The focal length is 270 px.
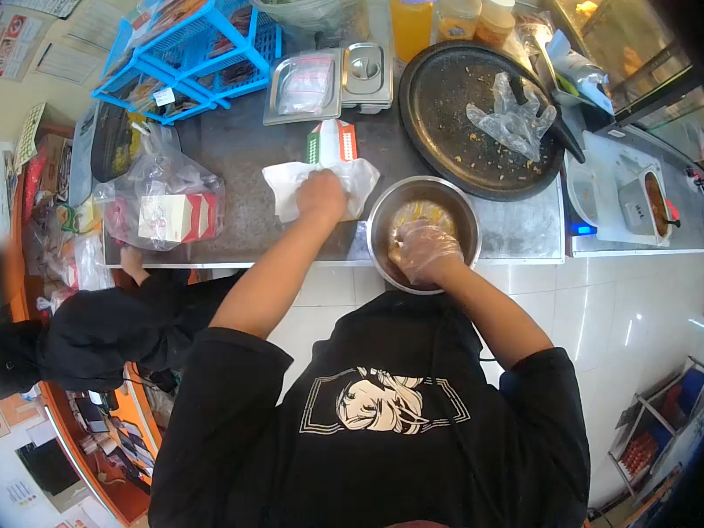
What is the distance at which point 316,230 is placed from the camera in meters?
0.41

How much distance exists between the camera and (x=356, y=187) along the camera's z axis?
0.54 m

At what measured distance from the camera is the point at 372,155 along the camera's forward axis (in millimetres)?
549

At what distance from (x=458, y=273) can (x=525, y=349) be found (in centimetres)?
16.2

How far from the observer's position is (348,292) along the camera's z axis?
1412 millimetres

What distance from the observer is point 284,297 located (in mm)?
356

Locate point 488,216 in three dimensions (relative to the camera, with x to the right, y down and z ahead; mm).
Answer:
(297, -100, 528)

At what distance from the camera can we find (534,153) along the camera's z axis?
0.43m

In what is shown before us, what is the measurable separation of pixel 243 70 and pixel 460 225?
0.64 m

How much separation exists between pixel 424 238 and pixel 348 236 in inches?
6.88

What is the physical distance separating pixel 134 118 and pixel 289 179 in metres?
0.73

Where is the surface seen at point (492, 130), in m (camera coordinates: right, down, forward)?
(0.295, -0.270, 0.457)

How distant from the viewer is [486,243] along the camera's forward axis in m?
0.53

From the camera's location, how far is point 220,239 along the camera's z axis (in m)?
0.63

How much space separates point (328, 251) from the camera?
589mm

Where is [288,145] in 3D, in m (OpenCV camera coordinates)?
(-0.145, -0.279, 0.583)

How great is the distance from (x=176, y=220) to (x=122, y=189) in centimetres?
16.4

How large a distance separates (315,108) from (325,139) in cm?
9.9
